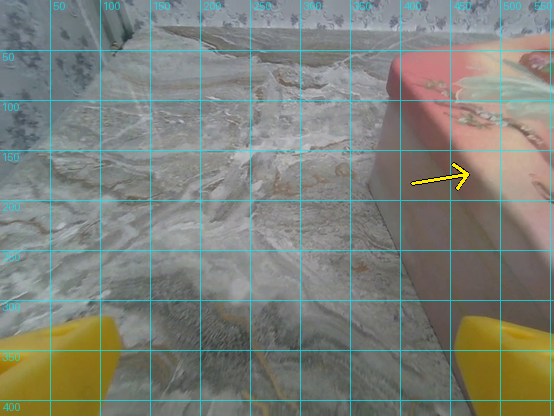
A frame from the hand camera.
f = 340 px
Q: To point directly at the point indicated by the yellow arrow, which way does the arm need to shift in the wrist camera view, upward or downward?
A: Up
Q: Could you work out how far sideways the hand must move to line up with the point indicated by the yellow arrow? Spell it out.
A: Right six centimetres
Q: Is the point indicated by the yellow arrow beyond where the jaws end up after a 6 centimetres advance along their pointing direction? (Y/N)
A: N
